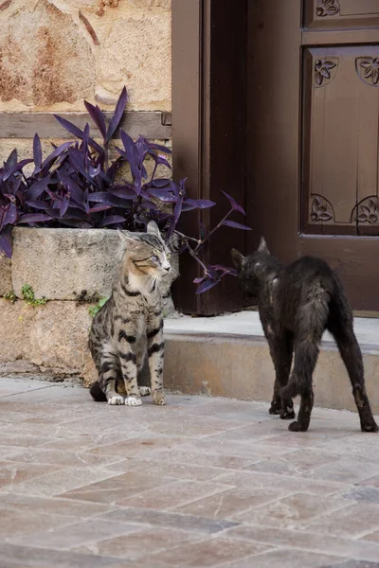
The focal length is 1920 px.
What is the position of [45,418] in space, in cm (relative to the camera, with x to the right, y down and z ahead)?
(-69, 64, 911)

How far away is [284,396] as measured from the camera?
820 cm

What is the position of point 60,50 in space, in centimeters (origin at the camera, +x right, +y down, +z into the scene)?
(-77, -140, 1146)

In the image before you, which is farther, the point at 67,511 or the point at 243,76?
the point at 243,76

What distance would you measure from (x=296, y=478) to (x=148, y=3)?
455 cm

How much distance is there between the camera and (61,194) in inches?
427

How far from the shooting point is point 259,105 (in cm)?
1121

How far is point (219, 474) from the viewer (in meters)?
7.26

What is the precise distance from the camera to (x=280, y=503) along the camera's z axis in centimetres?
659

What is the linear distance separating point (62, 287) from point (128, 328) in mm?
890

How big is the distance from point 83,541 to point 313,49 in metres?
5.54

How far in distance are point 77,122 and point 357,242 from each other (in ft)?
6.12

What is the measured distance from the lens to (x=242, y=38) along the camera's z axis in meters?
11.1

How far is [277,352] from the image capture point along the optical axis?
8.90 meters

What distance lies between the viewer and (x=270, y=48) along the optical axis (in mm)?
11096

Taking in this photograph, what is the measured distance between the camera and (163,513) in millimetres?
6404

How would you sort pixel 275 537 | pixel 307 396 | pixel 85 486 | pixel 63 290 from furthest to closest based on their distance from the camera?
pixel 63 290 > pixel 307 396 > pixel 85 486 > pixel 275 537

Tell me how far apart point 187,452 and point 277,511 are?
59.6 inches

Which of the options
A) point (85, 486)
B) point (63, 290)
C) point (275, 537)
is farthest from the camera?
point (63, 290)

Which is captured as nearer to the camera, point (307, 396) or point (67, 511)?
point (67, 511)

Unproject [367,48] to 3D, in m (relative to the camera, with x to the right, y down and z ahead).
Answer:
(0.99, -1.31, 10.65)

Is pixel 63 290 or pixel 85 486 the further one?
pixel 63 290

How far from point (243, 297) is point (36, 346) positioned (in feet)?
4.53
